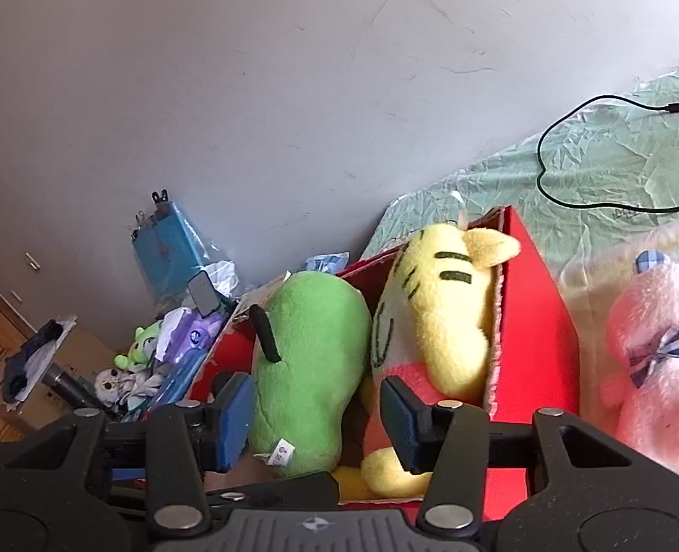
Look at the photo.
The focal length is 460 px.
[request] How much distance separates the camera from the spot at (280, 94) in millimetres? Roughly is fine. Tell me briefly.
[reply] Somewhere near 718 millimeters.
[request] What is the depth value of the pink plush at (672, 352) in millimetres? Roughly is fine. Tell me briefly.
[reply] Maybe 195 millimeters.
[request] What's the as-the-crow-flies distance from the spot at (655, 332) to the pink plush at (672, 352) in millimetres? Roughly is fine. Tell me briefly.
[reply] About 16 millimeters apart.
